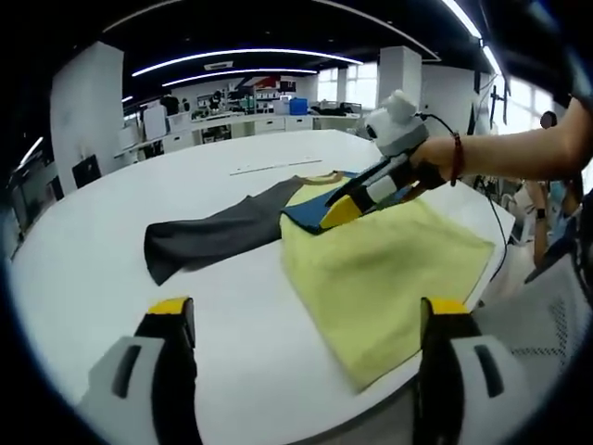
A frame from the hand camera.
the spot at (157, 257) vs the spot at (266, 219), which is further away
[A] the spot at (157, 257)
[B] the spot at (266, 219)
[B] the spot at (266, 219)
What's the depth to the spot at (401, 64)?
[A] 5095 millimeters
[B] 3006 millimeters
[B] 3006 millimeters
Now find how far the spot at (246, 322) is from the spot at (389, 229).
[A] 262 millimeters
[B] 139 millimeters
[A] 262 millimeters
